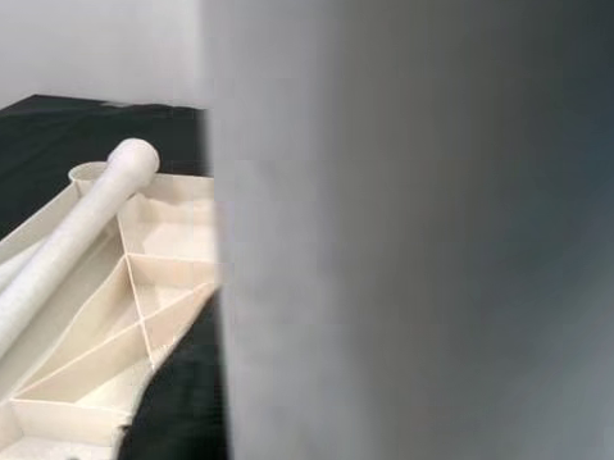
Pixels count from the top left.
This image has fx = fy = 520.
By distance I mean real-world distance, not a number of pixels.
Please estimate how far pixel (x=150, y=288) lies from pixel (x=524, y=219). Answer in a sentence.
The vector from pixel (x=150, y=288) to pixel (x=524, y=219) has a length of 37.4 cm.
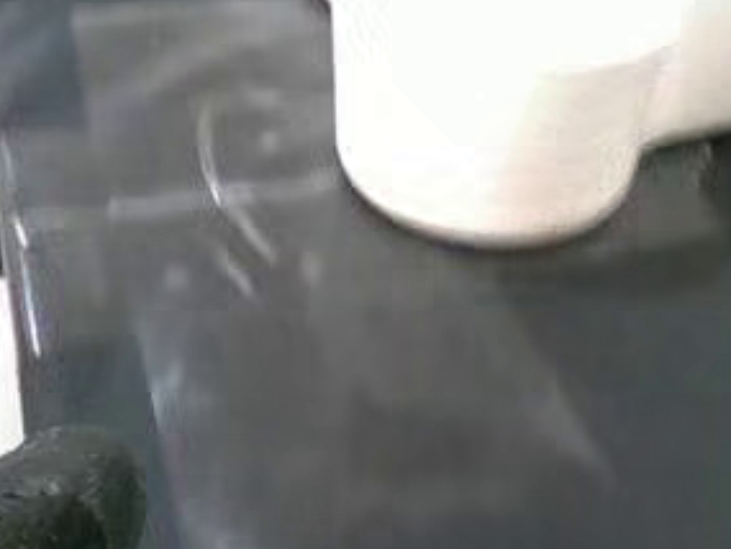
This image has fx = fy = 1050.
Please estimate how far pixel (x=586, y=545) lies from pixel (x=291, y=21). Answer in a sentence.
The vector from pixel (x=586, y=545) to pixel (x=291, y=21) has a length of 13.5 cm.
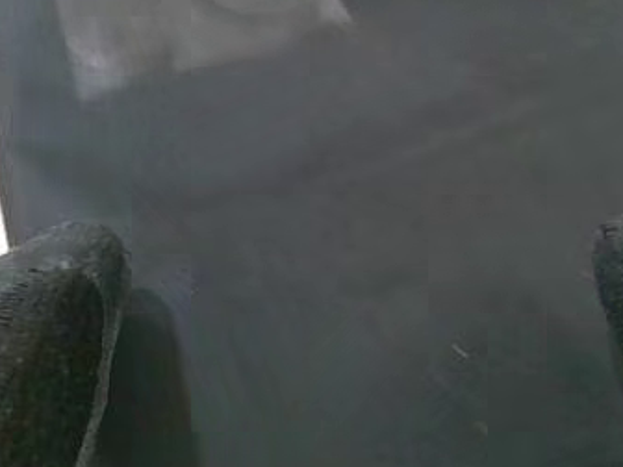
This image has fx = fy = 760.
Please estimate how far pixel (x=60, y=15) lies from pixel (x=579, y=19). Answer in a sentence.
The vector from pixel (x=60, y=15) to pixel (x=579, y=19) has a length of 12.5 cm.
